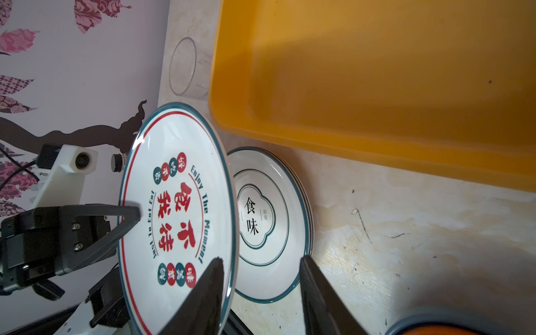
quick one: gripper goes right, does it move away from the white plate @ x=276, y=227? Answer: no
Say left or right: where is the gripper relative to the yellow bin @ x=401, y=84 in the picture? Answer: left
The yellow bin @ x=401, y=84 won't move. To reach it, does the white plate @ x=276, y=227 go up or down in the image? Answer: up
